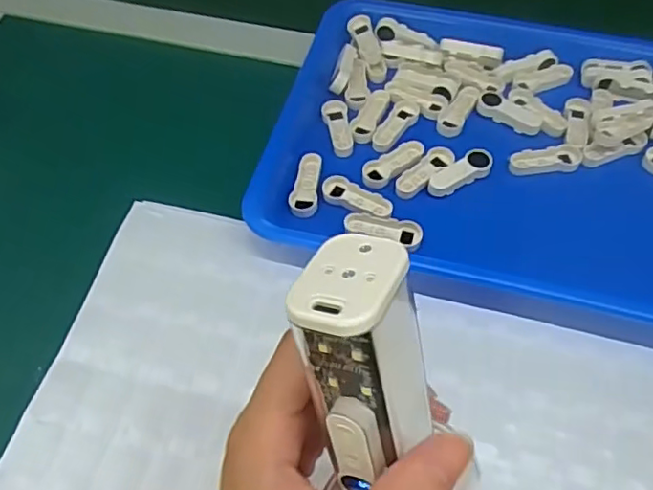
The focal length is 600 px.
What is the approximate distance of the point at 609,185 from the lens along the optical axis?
420 millimetres

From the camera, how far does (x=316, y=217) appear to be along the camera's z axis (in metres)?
0.41

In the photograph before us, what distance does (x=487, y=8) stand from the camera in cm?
103.6

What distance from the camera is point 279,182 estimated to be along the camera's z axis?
40.4cm

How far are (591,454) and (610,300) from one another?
4.15 inches

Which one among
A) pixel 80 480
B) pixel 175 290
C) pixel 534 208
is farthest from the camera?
pixel 534 208

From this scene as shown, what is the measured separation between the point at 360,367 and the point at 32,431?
24.1cm

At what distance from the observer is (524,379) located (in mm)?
345

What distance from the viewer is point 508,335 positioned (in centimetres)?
36.1

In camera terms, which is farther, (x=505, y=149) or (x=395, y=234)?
(x=505, y=149)

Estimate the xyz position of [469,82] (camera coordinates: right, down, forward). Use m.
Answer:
(0.112, -0.127, 0.469)

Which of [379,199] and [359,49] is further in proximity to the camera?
[359,49]

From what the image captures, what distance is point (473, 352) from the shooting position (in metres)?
0.35

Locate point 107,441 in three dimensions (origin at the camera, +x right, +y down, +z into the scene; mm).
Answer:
(-122, 110, 334)

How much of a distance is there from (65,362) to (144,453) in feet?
0.24

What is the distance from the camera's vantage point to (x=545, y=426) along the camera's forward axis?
33.0 cm

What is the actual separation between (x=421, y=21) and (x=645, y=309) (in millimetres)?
283

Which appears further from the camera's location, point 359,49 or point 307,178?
point 359,49

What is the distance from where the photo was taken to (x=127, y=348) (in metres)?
0.36

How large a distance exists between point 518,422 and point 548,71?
280mm

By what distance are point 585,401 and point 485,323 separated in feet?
0.23

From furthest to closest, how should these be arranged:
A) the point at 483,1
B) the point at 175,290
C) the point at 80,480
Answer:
the point at 483,1
the point at 175,290
the point at 80,480

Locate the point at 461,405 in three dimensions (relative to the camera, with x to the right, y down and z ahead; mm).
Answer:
(75, 89, 334)
